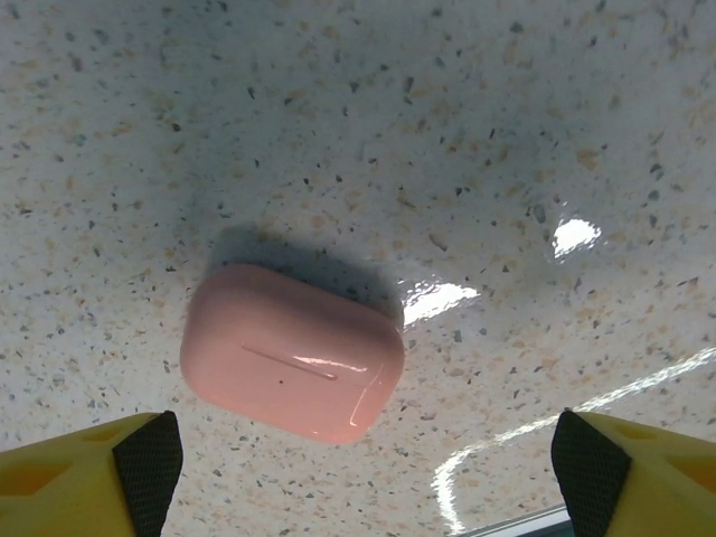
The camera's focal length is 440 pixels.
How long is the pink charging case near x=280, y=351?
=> 5.8 cm.
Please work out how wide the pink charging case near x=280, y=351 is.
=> 4.1 cm.
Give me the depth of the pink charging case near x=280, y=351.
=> 11.3 cm.
